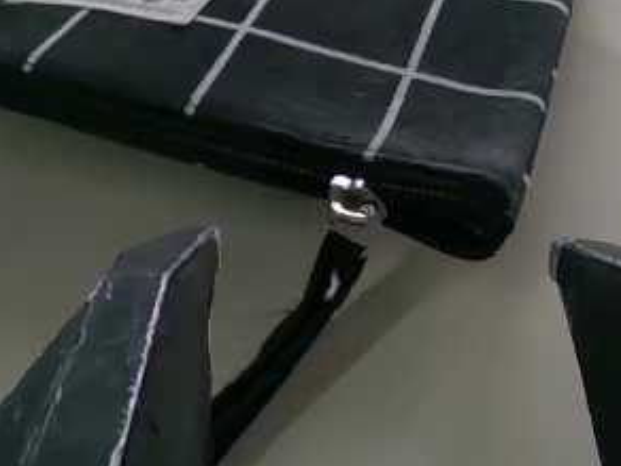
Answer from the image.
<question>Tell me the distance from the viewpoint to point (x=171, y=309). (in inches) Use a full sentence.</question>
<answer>Looking through the camera, point (x=171, y=309) is about 3.0 inches away.</answer>
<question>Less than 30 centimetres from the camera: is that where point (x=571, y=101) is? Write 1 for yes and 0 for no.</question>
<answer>1</answer>
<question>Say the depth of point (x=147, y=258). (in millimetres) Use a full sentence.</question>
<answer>The camera sees point (x=147, y=258) at a depth of 83 millimetres.</answer>
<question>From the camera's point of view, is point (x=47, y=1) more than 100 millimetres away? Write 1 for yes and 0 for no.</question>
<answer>1</answer>
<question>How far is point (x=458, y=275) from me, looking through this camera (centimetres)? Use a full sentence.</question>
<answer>The camera sees point (x=458, y=275) at a depth of 17.2 centimetres.</answer>
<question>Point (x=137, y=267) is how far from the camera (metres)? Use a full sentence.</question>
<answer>Looking through the camera, point (x=137, y=267) is about 0.081 metres away.</answer>
